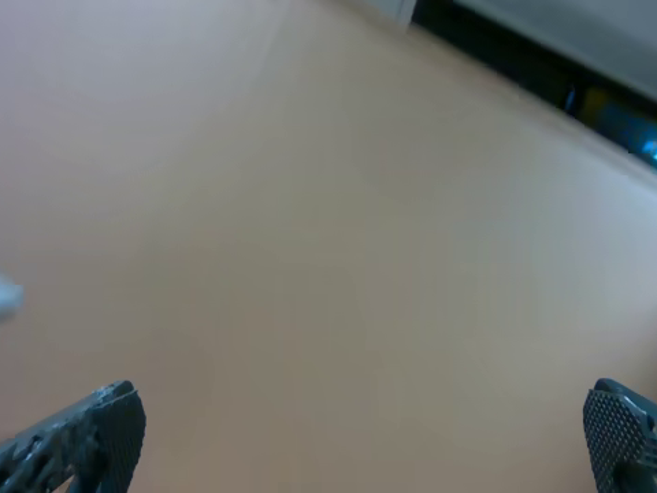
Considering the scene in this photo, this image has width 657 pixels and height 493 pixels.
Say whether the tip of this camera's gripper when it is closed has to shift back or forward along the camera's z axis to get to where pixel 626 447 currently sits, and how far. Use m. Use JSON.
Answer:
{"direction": "back", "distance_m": 0.018}

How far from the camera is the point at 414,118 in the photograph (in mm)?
684

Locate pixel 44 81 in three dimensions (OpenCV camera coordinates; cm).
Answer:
(-34.9, -20.4, 57.6)

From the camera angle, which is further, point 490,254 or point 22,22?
point 490,254

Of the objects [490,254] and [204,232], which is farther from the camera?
[490,254]

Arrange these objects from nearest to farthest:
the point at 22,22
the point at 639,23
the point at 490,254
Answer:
the point at 22,22, the point at 490,254, the point at 639,23

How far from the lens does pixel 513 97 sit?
72.4 cm

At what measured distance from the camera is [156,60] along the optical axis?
0.604m

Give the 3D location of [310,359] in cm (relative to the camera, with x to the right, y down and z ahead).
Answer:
(-2.5, 16.5, 65.2)

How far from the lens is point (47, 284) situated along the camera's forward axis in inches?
22.81

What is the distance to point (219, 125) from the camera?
0.621m

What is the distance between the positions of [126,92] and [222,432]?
0.471m

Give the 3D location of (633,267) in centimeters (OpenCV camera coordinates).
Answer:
(57.2, 4.0, 78.2)

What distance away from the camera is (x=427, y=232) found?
0.690m

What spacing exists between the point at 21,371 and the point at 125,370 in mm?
116

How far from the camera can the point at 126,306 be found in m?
0.599

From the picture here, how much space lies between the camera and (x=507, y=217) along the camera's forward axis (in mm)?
721

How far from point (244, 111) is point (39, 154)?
256 mm

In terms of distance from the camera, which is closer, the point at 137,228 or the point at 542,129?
the point at 137,228

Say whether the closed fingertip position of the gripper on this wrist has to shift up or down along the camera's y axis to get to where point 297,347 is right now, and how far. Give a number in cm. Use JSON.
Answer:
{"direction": "down", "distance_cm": 11.1}

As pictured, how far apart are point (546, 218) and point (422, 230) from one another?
23.8 cm

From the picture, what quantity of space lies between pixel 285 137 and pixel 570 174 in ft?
1.640

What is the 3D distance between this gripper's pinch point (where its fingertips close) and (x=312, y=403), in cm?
59.2

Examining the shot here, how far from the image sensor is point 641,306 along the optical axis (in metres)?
0.789

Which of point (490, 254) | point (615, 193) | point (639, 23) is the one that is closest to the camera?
point (490, 254)

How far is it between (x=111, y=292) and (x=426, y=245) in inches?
17.57

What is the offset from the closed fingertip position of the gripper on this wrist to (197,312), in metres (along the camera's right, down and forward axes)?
(-0.182, 0.056, 0.523)
